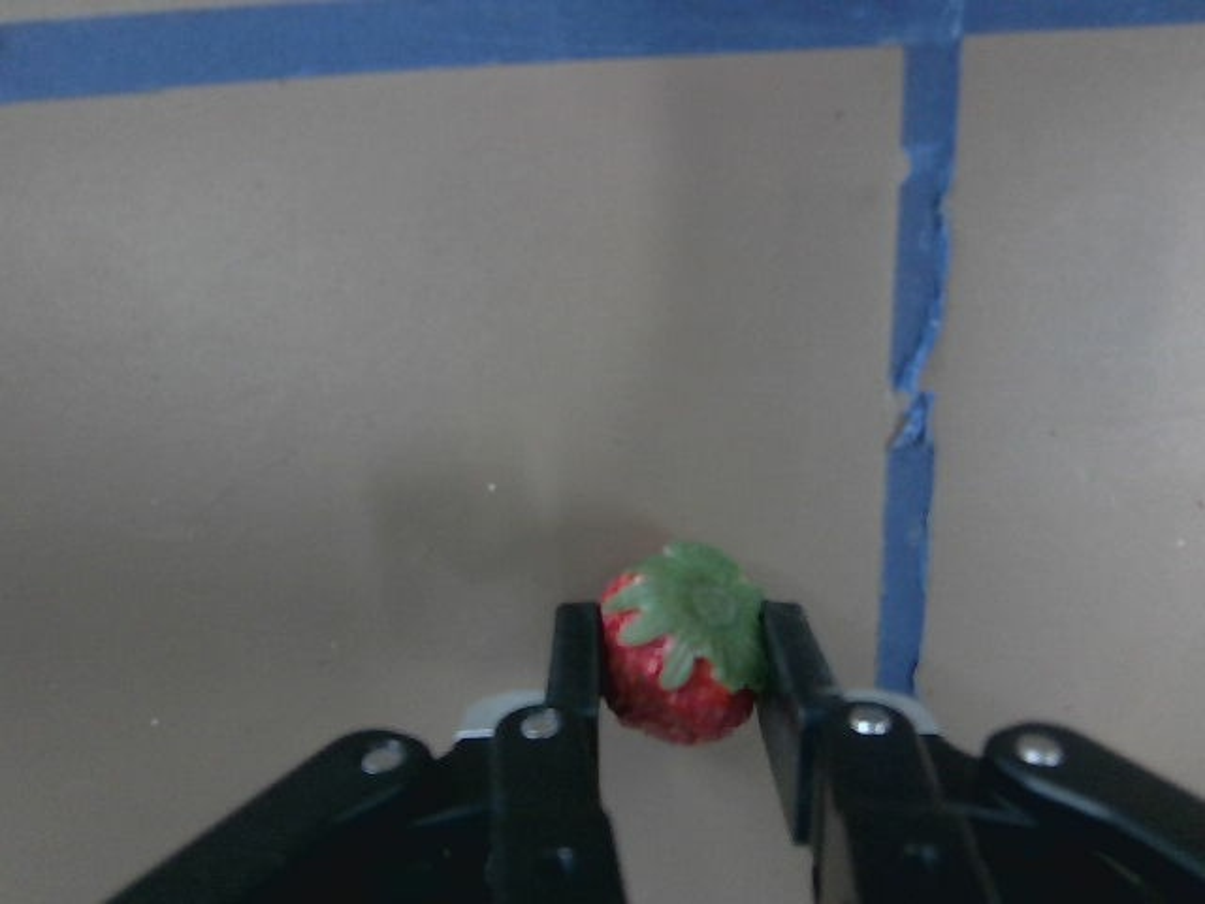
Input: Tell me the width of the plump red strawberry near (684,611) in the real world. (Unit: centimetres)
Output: about 2.6 centimetres
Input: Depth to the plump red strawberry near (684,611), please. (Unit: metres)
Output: about 0.141 metres
